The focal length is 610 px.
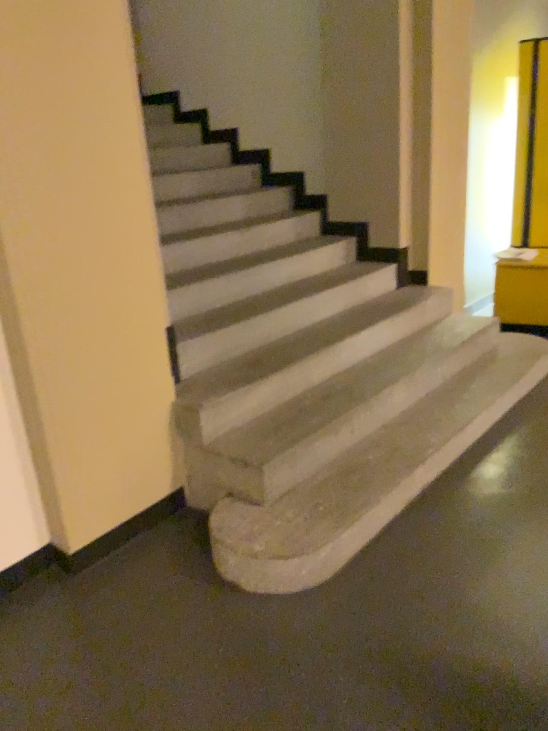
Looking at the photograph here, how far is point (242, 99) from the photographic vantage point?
14.4ft

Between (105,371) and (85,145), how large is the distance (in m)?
0.75

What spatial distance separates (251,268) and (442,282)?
1.48 meters

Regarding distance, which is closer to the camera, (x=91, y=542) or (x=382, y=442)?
(x=91, y=542)

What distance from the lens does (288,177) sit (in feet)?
14.1

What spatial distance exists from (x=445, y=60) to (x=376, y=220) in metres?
1.11

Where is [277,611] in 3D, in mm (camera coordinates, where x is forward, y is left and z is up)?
(1932, -13, -798)

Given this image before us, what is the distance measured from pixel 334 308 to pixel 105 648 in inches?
82.5

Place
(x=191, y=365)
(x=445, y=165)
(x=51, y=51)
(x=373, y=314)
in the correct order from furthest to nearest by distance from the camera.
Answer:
(x=445, y=165) > (x=373, y=314) > (x=191, y=365) > (x=51, y=51)

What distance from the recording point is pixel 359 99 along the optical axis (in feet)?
11.9

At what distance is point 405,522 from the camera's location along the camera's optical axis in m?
2.33

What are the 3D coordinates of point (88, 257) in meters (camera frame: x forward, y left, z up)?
(2.03, 0.61, 0.33)

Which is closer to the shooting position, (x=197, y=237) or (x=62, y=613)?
(x=62, y=613)

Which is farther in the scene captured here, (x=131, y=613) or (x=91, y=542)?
(x=91, y=542)

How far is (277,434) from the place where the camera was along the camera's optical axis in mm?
2447

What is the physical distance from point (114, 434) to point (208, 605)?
685 millimetres

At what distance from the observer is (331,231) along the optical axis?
13.1 feet

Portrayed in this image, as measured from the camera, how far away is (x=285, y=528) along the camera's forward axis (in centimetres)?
209

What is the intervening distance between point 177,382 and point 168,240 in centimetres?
139

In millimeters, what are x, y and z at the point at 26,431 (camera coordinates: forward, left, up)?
(2045, 823, -245)

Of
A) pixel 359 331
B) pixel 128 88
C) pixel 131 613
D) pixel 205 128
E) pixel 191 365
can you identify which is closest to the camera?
pixel 131 613

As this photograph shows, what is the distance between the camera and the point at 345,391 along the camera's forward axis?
2807 millimetres

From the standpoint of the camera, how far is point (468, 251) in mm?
4363
